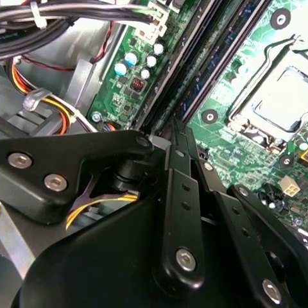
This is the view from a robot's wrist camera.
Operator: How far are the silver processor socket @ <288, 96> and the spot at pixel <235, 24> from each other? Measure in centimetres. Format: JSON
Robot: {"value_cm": 6.2}
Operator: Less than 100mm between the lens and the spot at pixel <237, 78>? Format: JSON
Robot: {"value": false}
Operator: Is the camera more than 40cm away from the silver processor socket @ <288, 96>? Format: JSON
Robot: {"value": false}
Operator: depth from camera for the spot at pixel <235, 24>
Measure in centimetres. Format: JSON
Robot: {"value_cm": 15.1}
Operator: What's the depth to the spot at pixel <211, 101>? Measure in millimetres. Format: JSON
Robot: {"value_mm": 184}
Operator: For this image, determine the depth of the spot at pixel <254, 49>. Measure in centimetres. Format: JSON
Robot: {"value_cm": 16.3}
